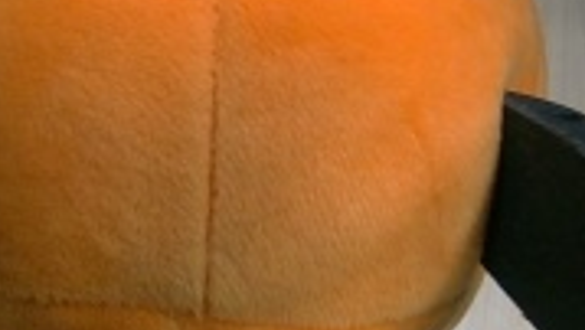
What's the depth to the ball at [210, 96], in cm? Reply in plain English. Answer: The ball at [210, 96] appears at a camera distance of 7.2 cm.
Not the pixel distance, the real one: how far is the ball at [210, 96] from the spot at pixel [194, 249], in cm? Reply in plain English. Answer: Going straight from the ball at [210, 96] to the spot at pixel [194, 249] covers 1.6 cm.
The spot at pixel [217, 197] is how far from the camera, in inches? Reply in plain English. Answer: The spot at pixel [217, 197] lies at roughly 2.9 in from the camera.
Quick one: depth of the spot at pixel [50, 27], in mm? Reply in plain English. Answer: Looking through the camera, the spot at pixel [50, 27] is about 71 mm away.
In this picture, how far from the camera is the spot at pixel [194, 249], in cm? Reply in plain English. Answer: Seen from the camera, the spot at pixel [194, 249] lies at a depth of 7.4 cm.
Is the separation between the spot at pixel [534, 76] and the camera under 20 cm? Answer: yes
